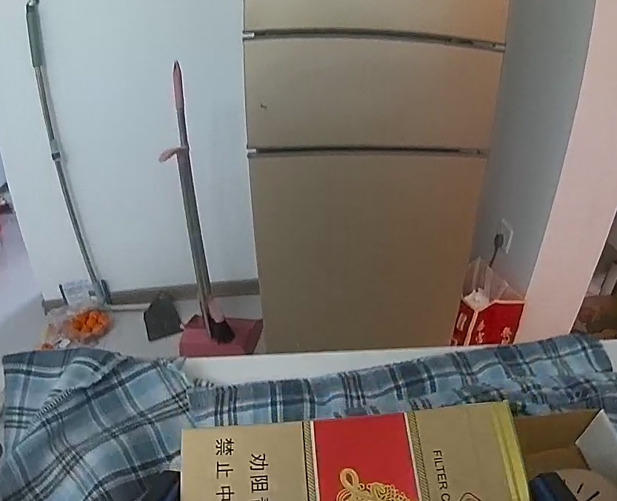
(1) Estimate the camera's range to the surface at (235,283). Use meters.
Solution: 1.683 meters
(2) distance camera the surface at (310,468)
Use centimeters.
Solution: 9.9 centimeters
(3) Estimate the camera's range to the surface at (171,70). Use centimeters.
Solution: 128.9 centimeters
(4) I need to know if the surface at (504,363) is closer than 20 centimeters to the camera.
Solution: no
